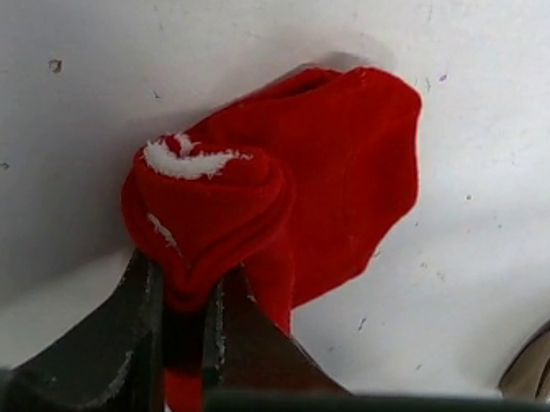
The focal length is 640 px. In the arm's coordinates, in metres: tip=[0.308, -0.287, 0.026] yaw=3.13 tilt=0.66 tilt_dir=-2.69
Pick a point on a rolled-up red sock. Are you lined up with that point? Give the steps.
Rolled-up red sock: pixel (287, 185)
Going straight down, the gripper lands at: (159, 223)
Error right in the picture ≈ 0.015 m
Error up in the picture ≈ 0.024 m
Picture right, in the arm's axes = (cos(yaw), sin(yaw)) = (cos(3.13), sin(3.13)) = (-1.000, 0.012)
Picture up, in the arm's axes = (-sin(yaw), cos(yaw)) = (-0.012, -1.000)
Move = error right * picture right + error up * picture up = 0.015 * (-1.000, 0.012) + 0.024 * (-0.012, -1.000) = (-0.015, -0.024) m
New position = tip + move = (0.308, -0.287) + (-0.015, -0.024) = (0.293, -0.311) m
Length of the move = sqrt((-0.015)^2 + (-0.024)^2) = 0.028 m
Lined up (within 0.02 m)? 0.028 >= 0.02, so no
